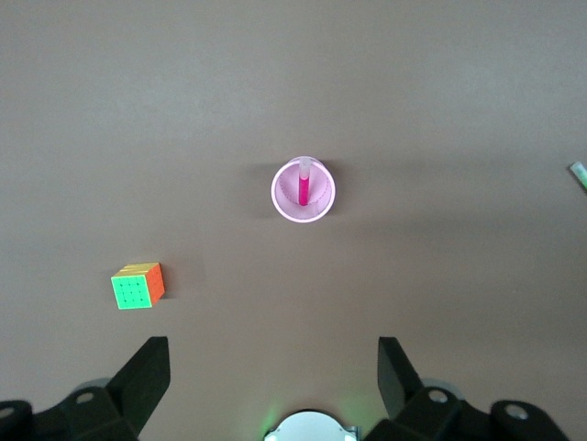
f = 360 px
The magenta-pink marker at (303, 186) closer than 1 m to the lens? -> Yes
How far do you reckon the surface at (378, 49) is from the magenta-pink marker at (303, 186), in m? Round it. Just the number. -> 0.24
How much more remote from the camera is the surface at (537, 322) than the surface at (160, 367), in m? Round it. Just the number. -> 0.50
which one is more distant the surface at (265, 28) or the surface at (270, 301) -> surface at (270, 301)
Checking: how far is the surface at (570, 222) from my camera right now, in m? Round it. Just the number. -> 0.60
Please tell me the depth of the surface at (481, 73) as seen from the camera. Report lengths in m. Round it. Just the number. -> 0.54
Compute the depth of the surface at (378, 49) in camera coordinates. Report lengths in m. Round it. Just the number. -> 0.54
